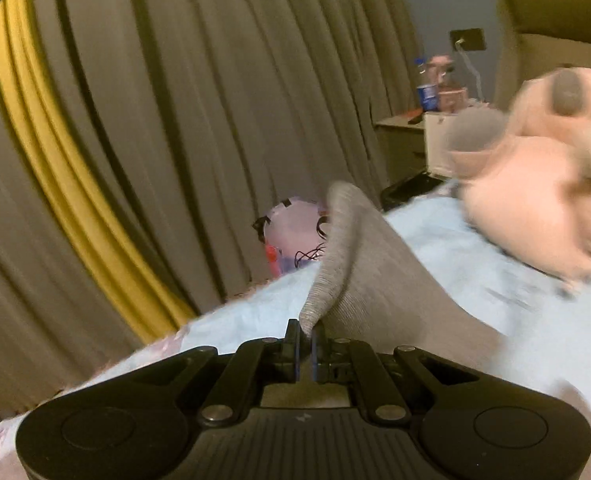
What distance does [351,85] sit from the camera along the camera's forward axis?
103.8cm

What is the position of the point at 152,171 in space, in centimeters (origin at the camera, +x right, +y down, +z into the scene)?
(-49.0, -24.0, 91.0)

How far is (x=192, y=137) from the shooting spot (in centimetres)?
94.6

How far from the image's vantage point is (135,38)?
69.8 cm

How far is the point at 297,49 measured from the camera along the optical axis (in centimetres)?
91.2

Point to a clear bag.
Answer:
(293, 235)

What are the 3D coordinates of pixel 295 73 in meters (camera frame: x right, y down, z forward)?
(-0.005, -0.610, 0.956)

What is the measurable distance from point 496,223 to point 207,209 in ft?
3.107

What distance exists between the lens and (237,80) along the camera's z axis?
0.911m

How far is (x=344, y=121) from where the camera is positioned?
1.088m

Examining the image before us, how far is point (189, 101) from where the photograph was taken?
2.909ft

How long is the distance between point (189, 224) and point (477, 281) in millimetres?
955

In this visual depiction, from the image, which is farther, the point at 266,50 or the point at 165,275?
the point at 165,275

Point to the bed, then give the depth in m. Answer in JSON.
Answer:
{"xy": [458, 258], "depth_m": 0.311}

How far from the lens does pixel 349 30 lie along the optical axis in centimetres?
92.8

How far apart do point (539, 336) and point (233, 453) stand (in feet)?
0.919

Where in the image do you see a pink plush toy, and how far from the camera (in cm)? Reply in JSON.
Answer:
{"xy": [537, 186], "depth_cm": 24.6}

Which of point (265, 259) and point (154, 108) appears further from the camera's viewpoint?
point (265, 259)

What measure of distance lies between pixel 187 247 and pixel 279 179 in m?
0.432
